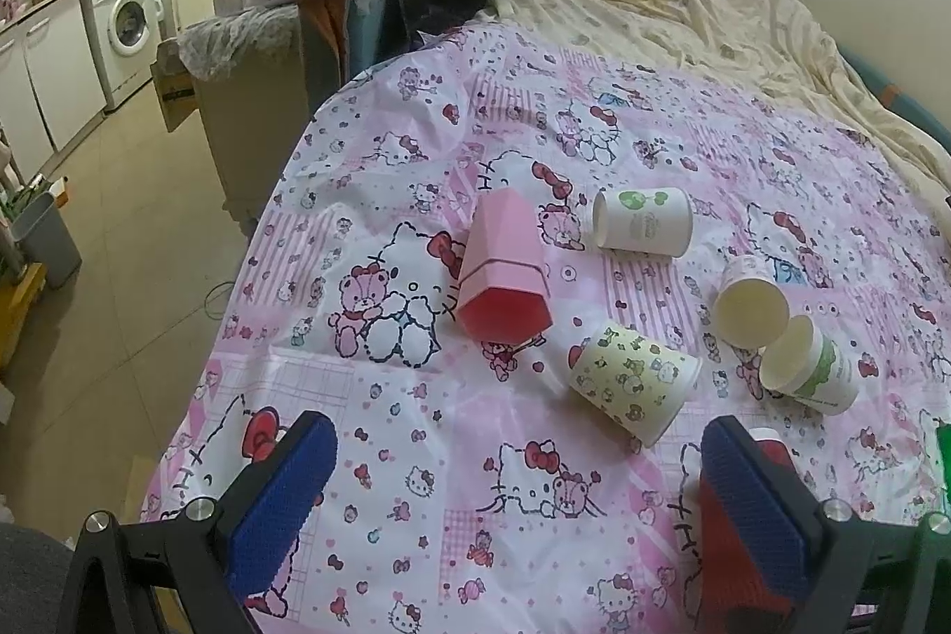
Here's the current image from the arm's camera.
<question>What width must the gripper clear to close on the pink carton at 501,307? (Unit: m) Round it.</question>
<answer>0.06 metres.</answer>
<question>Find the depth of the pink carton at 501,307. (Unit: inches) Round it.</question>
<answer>11 inches.</answer>
